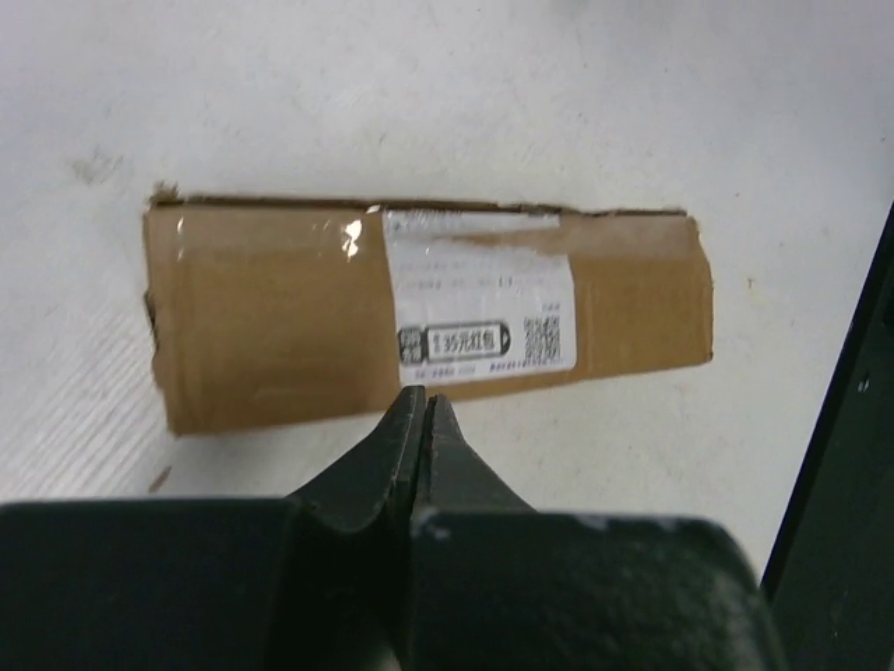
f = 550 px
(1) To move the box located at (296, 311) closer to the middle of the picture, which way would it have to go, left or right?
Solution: right
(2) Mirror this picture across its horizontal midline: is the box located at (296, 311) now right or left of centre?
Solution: left
